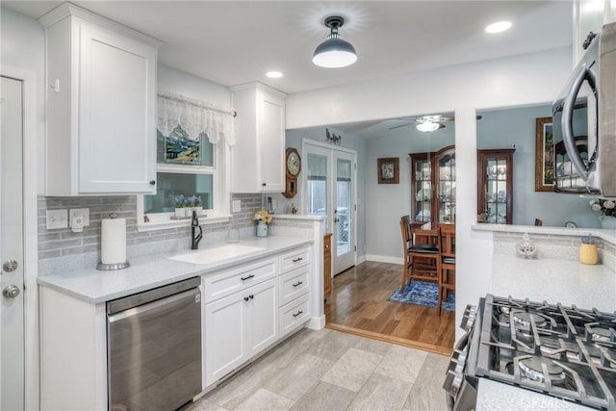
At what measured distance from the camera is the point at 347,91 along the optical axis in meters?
3.29

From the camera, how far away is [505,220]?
4852mm

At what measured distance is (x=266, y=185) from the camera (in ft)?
10.9

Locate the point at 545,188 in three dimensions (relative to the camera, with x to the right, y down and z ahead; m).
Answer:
(3.23, -0.24, 4.64)

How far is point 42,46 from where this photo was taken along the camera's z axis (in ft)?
6.59

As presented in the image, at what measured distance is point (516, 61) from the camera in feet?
8.54

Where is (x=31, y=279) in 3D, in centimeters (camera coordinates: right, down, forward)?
(-157, 42, 194)

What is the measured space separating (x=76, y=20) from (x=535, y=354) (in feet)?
8.39

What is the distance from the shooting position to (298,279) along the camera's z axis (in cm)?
319

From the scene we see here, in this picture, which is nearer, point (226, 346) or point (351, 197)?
point (226, 346)

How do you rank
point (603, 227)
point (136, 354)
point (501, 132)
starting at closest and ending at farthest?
point (136, 354), point (603, 227), point (501, 132)

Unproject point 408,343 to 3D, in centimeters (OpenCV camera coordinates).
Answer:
(90, 123, 305)

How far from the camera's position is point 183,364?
6.75 ft

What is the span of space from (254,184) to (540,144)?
13.2 feet

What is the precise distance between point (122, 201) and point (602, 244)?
3.18 m

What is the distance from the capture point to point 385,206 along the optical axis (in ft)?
20.6

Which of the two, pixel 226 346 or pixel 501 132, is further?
pixel 501 132

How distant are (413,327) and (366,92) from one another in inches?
92.4

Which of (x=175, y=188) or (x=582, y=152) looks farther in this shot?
(x=175, y=188)

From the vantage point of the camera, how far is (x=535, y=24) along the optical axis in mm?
2131

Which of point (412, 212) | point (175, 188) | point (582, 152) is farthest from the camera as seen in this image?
point (412, 212)

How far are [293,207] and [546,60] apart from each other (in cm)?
278

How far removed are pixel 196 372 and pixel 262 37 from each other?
2223 millimetres
